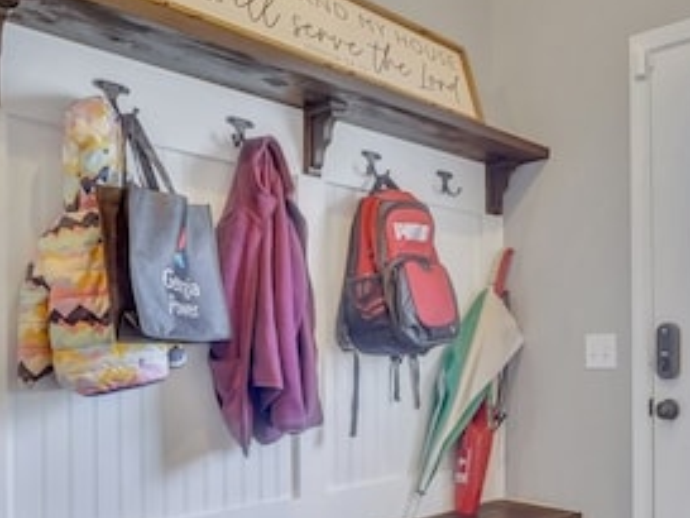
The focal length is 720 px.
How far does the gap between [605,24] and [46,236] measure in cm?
178

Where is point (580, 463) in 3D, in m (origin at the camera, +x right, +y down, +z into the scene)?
(0.79, 0.69, 2.27)

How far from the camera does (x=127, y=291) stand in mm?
1519

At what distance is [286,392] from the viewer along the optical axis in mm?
1819

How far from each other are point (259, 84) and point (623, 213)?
115cm

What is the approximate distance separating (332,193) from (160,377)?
81cm

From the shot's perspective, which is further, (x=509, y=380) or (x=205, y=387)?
(x=509, y=380)

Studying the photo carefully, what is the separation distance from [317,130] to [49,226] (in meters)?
0.72

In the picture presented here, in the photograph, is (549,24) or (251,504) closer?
(251,504)

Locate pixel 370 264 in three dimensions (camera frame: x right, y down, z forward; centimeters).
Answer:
(8, 2, 209)

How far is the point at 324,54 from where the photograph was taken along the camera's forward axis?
7.05 feet

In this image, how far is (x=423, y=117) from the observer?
2143 millimetres

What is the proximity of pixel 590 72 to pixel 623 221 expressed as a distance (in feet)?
1.76

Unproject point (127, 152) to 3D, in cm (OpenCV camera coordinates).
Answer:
(-46, -22, 181)

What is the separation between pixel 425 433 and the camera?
230 cm

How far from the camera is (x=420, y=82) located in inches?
93.6

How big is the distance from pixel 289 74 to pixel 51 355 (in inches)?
32.9

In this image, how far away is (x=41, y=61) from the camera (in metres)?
1.74

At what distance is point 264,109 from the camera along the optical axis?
2.05 meters

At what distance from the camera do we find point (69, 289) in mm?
1540

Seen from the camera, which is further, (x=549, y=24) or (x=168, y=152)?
(x=549, y=24)
